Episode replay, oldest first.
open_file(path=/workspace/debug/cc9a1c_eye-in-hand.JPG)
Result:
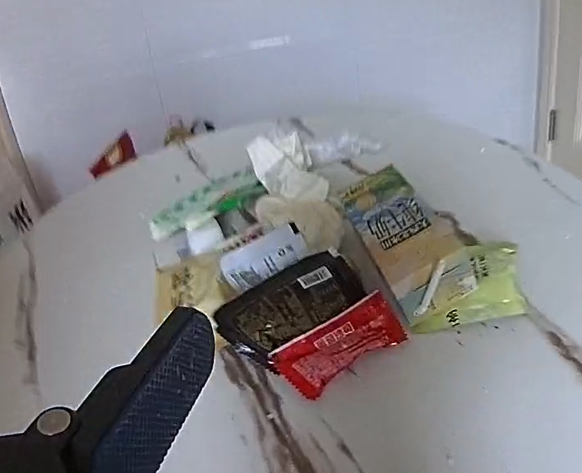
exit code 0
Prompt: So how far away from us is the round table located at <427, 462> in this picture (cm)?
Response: 22.8

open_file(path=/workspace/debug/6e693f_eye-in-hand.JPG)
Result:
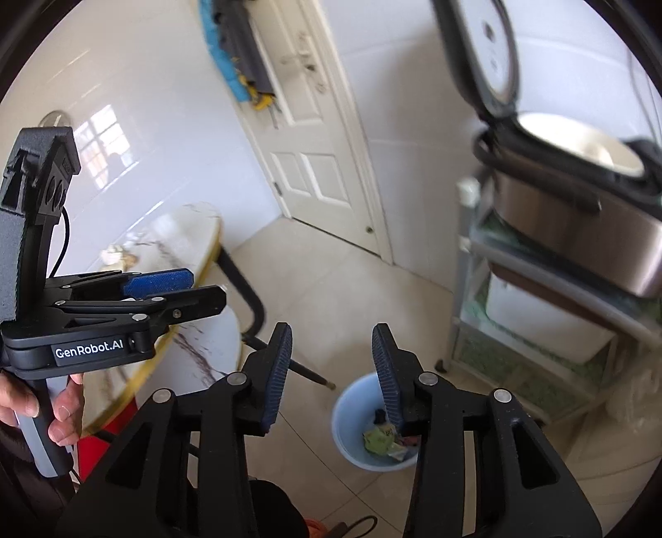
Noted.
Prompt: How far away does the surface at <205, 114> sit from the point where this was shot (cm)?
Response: 123.5

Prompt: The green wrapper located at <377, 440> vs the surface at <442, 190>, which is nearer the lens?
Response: green wrapper located at <377, 440>

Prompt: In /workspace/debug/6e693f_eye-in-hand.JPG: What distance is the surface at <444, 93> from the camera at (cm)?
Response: 46.6

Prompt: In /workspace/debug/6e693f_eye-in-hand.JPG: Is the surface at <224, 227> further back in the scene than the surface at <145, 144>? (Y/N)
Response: Y

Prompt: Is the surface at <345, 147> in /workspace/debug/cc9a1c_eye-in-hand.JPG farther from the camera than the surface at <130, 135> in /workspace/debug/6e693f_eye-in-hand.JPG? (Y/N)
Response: N

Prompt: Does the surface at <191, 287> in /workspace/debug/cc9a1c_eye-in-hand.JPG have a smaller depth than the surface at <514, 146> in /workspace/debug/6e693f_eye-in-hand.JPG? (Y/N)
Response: N

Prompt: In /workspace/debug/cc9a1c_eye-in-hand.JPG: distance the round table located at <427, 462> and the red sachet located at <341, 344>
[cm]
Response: 8.1

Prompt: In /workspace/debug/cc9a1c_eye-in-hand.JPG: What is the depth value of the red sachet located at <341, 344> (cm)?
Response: 27.9

